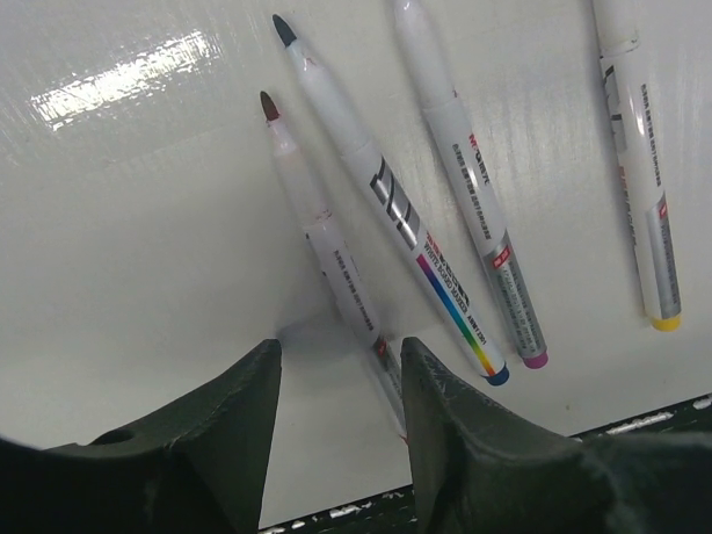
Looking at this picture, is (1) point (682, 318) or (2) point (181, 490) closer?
(2) point (181, 490)

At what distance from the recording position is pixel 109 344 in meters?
0.148

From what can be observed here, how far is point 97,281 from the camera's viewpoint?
0.137 m

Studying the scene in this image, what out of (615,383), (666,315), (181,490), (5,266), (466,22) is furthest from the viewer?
(615,383)

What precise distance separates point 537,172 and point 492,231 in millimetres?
23

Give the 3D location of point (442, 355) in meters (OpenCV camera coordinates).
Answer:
(0.031, 0.032, 0.163)

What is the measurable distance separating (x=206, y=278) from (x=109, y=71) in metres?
0.060

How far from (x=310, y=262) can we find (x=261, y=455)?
5.6 cm

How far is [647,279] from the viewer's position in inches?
5.87

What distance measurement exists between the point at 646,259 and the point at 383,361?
0.094 meters

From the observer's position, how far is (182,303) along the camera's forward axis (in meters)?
0.143

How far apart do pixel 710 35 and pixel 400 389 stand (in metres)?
0.142

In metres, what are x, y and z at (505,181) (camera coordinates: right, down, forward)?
(0.044, -0.025, 0.133)

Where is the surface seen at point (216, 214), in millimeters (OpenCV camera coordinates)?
(-40, -15, 130)

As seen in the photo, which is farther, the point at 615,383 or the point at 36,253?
the point at 615,383

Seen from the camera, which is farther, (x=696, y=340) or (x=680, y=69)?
(x=696, y=340)

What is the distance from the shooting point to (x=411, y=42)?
110mm

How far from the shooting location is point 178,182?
12.5 centimetres

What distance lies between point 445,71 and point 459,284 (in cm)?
6.4

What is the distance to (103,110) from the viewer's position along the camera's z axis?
115 mm

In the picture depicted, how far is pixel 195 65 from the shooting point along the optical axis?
0.112 metres

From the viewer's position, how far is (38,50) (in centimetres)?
10.7

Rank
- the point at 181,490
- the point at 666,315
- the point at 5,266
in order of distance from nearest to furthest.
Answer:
the point at 181,490
the point at 5,266
the point at 666,315
